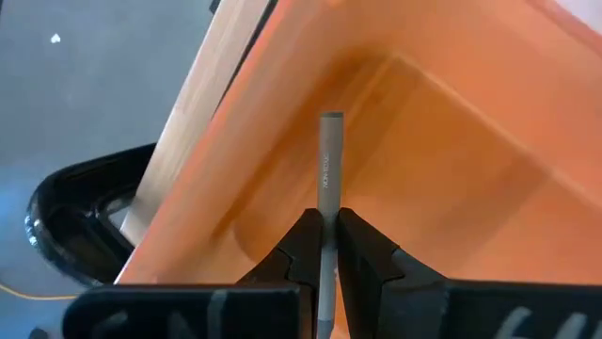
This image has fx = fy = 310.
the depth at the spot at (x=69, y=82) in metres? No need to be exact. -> Its depth is about 0.90 m.
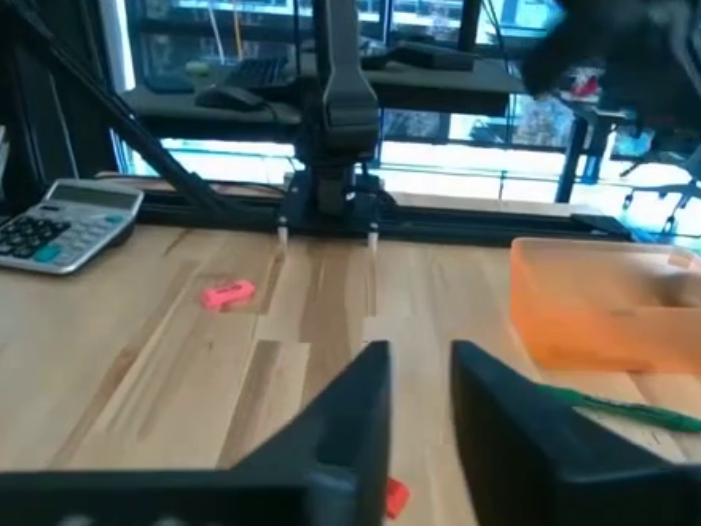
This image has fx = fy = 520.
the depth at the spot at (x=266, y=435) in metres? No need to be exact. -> Its depth is about 0.34 m.
